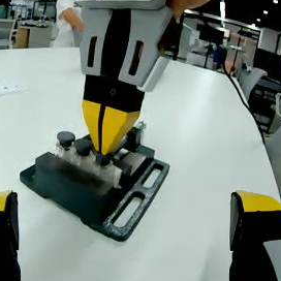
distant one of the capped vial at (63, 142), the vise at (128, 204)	The vise.
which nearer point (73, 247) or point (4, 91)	Point (73, 247).
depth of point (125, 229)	19 cm.
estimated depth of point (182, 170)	32 cm.
